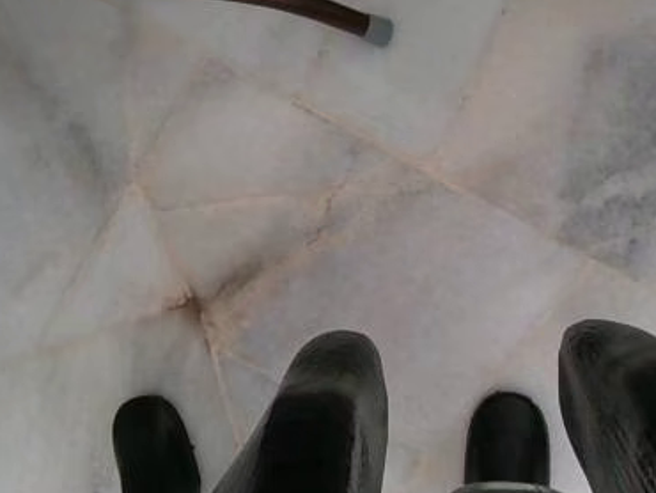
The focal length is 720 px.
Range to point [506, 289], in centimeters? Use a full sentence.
Point [506, 289] sits 63.7 cm from the camera.
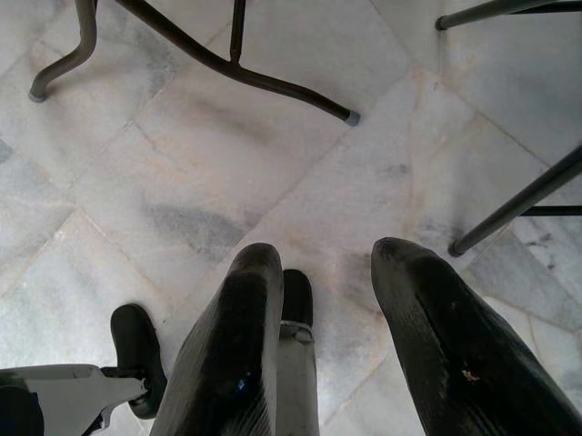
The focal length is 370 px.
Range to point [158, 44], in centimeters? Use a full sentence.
Point [158, 44] sits 71.9 cm from the camera.
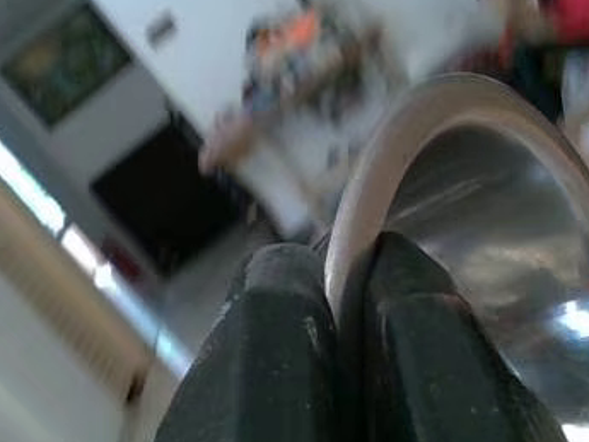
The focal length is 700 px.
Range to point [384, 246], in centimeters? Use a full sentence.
Point [384, 246] sits 8.9 cm from the camera.
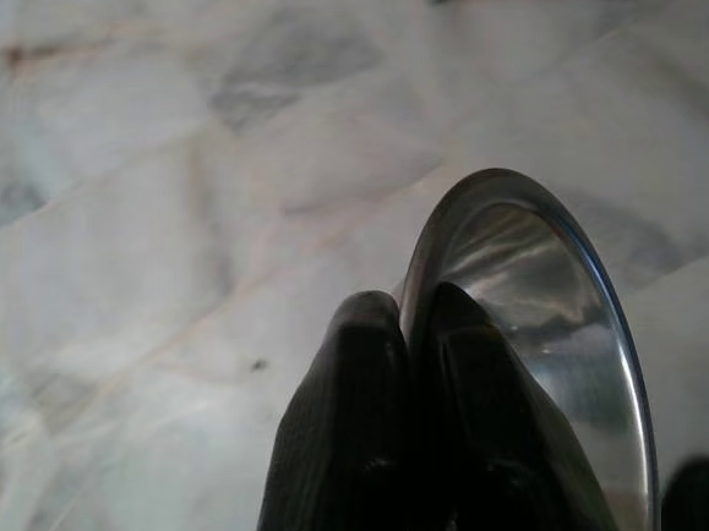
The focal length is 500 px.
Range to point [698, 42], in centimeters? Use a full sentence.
Point [698, 42] sits 78.8 cm from the camera.
